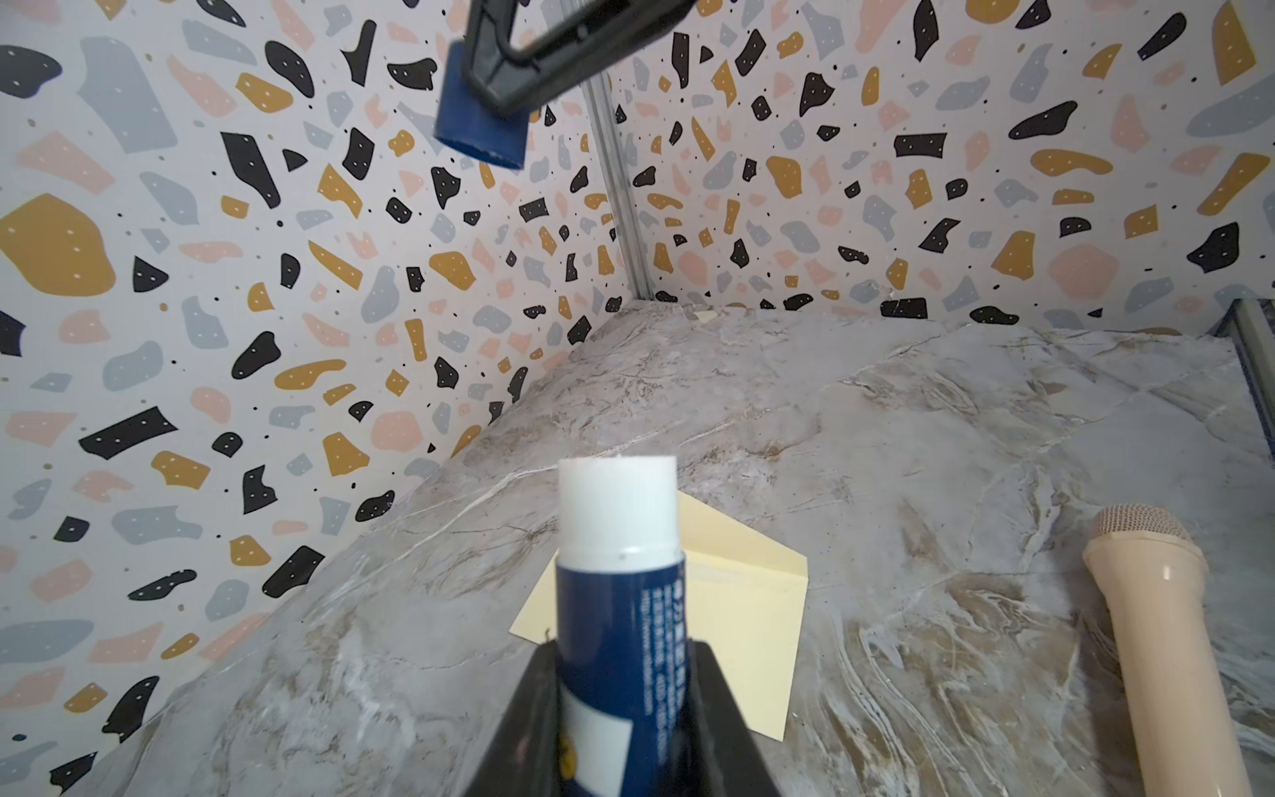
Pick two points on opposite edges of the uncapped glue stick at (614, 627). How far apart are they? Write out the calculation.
Actual span ≈ 2.1 cm
Opposite edges: (558, 628), (685, 626)
Span in the image = √((685 − 558)² + (628 − 626)²) = 127 px
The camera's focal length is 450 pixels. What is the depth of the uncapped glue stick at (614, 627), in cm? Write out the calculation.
Depth = focal length × actual span ÷ span in the image = 450 × 2.1 ÷ 127 = 7.4 cm
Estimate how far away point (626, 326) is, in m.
0.743
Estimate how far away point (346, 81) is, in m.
0.453
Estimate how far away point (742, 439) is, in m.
0.476
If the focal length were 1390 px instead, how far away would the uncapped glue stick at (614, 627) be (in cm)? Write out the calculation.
Depth = focal length × actual span ÷ span in the image = 1390 × 2.1 ÷ 127 = 23.0 cm
